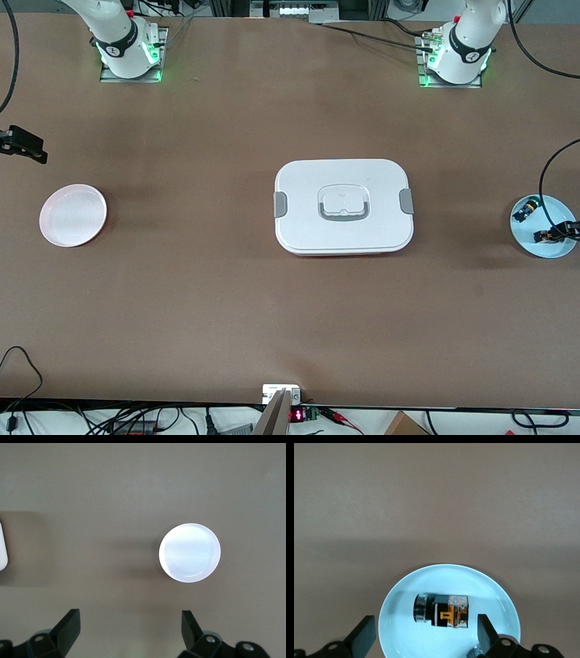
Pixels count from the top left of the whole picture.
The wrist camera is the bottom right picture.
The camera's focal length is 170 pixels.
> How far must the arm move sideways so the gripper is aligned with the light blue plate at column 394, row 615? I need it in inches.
I need to move sideways to line up with the light blue plate at column 394, row 615, and the move is 2.0 in left.
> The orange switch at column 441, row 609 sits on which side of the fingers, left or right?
In the photo, the orange switch at column 441, row 609 is found to the right of the gripper.
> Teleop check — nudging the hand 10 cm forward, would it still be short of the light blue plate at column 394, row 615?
no
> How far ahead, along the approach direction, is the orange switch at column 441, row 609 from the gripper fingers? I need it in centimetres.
The along-axis distance from the fingertips to the orange switch at column 441, row 609 works out to 3.9 cm.
